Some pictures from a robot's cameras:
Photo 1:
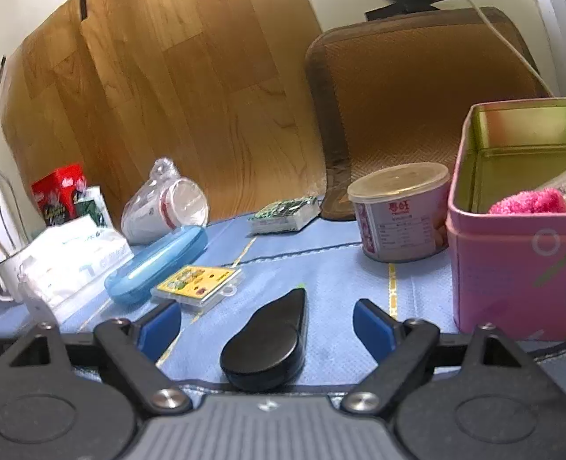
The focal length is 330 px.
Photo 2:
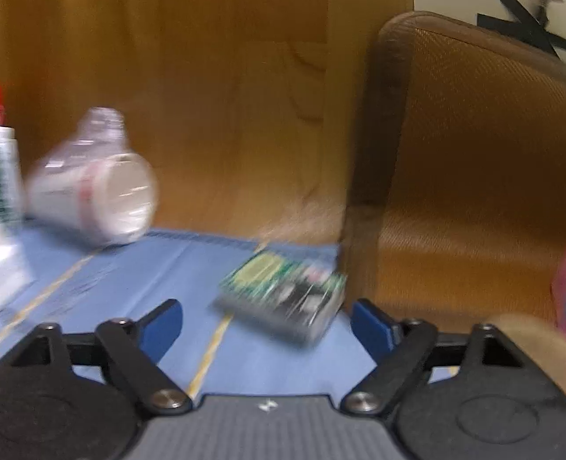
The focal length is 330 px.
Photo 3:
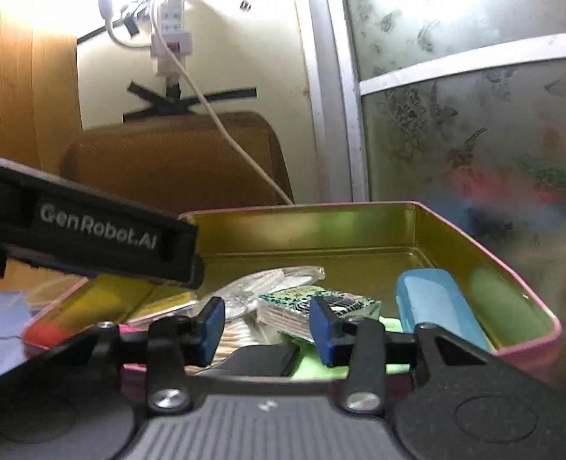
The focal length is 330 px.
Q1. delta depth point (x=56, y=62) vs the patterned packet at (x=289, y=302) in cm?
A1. about 17.7 centimetres

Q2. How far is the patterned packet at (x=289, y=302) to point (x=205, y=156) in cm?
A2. about 32.1 centimetres

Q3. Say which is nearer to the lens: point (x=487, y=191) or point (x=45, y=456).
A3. point (x=45, y=456)

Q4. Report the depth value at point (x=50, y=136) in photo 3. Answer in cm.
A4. about 41.4 centimetres

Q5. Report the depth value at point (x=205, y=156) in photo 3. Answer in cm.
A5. about 46.4 centimetres

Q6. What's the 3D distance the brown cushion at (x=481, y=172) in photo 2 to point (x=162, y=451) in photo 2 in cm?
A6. about 32.4 centimetres

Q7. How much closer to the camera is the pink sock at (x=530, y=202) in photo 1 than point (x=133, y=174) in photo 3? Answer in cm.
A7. 30.9 centimetres

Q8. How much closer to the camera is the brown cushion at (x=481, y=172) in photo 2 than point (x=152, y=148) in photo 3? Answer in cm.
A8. 17.6 centimetres

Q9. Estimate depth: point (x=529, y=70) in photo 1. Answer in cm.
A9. about 32.4 centimetres

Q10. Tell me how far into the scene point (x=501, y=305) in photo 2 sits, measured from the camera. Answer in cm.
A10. about 21.1 centimetres

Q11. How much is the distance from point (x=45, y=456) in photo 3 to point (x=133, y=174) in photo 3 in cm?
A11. about 46.3 centimetres

